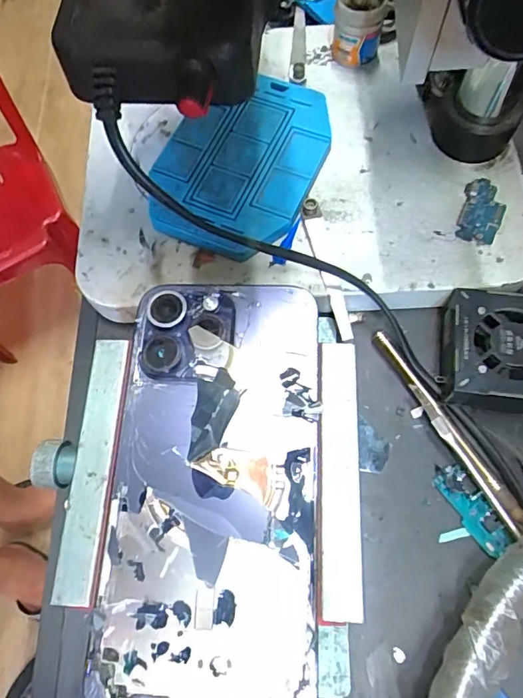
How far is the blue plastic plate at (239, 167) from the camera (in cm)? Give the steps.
Edge pixels: (276, 78), (198, 247)
Physical size ≈ 10.7 cm
Size in the image = √((276 − 198)² + (247 − 78)²) = 186 px
Focal length ≈ 480 px
Distance = focal length × physical size / size in the image = 480 × 10.7 / 186 = 27.6 cm
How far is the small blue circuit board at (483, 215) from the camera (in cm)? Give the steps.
Edge pixels: (490, 180), (475, 242)
Physical size ≈ 3.5 cm
Size in the image = √((490 − 475)² + (242 − 180)²) = 64 px
Distance = focal length × physical size / size in the image = 480 × 3.5 / 64 = 26.2 cm
